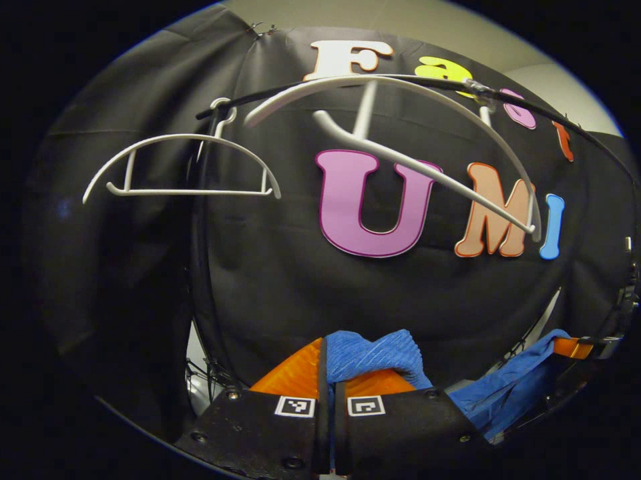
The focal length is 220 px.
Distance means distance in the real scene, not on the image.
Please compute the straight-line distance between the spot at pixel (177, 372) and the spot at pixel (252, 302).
The distance is about 414 millimeters.
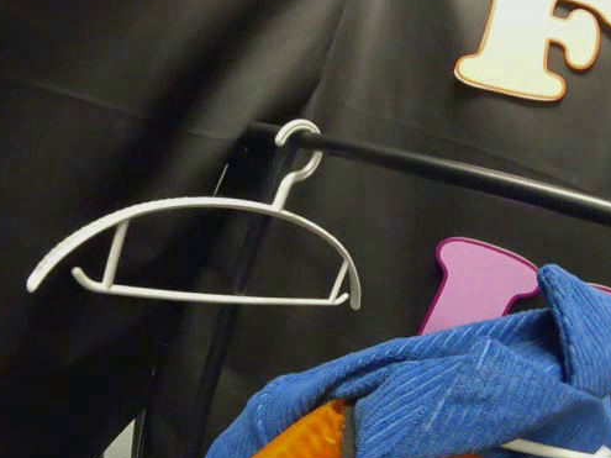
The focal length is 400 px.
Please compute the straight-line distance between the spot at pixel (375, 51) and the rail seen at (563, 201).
The distance is about 523 millimeters.
